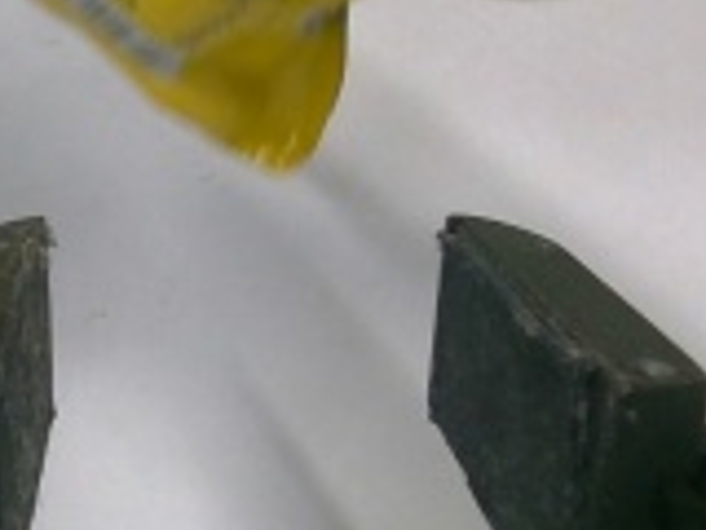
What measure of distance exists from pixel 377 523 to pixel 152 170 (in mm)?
94

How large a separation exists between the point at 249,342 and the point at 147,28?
7.9 cm

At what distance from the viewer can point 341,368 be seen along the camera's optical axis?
0.172 meters

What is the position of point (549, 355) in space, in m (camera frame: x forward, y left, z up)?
(0.084, -0.016, -0.007)

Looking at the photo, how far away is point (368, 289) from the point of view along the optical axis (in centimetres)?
18.3

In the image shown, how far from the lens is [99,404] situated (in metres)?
0.171

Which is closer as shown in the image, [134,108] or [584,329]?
[584,329]

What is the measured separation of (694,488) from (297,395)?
0.098 metres

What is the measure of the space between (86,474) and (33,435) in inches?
2.91

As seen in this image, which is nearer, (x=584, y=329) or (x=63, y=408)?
(x=584, y=329)

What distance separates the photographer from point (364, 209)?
19.5 cm

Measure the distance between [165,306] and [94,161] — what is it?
0.048m

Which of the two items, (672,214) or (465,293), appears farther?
(672,214)

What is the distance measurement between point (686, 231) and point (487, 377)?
10.0 cm

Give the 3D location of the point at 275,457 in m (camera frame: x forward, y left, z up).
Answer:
(0.162, 0.013, -0.032)

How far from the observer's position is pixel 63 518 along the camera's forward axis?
0.157m

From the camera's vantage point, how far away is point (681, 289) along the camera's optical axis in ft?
0.581

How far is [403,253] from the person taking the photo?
18.7 cm

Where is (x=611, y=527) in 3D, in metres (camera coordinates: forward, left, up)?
(0.079, -0.019, -0.020)

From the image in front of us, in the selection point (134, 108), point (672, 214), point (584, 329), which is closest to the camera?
point (584, 329)

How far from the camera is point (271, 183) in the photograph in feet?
0.661

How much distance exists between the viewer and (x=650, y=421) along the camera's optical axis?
0.251 feet

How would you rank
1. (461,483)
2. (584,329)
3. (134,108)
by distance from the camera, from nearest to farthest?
(584,329), (461,483), (134,108)
